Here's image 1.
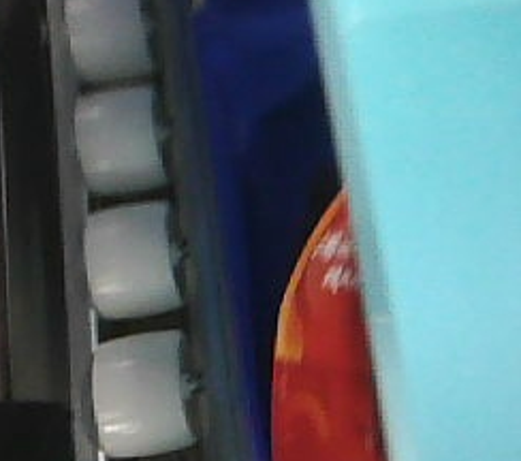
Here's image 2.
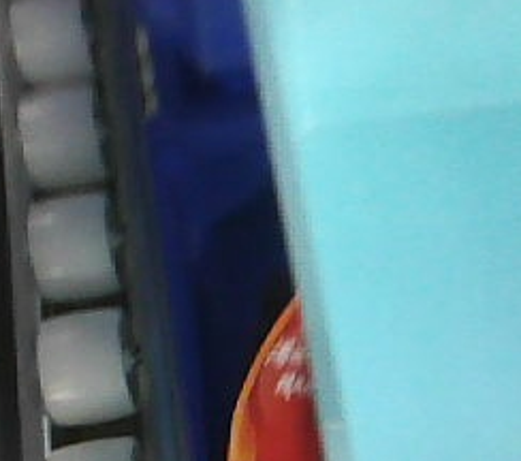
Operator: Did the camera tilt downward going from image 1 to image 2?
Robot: No.
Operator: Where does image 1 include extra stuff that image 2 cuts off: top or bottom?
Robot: Bottom.
